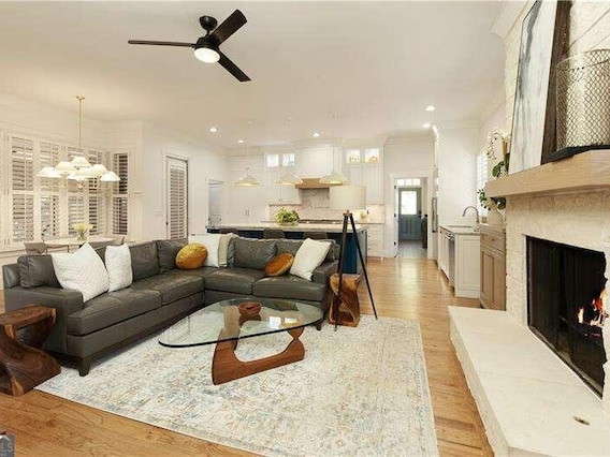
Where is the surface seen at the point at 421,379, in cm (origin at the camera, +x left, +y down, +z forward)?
(-84, 110, 238)

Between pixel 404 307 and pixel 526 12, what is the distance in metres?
3.13

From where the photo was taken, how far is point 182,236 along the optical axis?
7.79 m

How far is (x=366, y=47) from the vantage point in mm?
3610

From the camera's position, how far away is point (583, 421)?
1.48 meters

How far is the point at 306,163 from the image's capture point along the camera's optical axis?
8486mm

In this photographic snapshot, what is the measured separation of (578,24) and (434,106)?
4.01 m

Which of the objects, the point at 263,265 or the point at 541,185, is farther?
the point at 263,265

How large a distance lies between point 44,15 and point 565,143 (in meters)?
4.28

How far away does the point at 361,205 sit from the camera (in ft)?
17.2

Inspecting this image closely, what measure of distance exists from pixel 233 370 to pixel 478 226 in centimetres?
365

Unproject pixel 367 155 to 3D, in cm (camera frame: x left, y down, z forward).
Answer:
(-160, -189, 839)

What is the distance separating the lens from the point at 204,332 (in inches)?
90.3

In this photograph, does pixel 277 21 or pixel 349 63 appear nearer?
pixel 277 21

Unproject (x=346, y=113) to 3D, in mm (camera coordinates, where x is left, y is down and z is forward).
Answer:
(-762, -2159, 6072)

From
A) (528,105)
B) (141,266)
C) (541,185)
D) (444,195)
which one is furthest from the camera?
(444,195)

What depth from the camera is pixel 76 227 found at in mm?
4429

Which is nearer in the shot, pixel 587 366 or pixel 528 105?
pixel 587 366

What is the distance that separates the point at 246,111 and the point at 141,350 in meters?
4.55

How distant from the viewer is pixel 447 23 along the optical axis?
3.20 metres

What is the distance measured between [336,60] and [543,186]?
2.92 meters

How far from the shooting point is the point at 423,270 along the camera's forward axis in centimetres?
649

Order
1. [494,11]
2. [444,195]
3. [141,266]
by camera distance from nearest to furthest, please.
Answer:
[494,11], [141,266], [444,195]
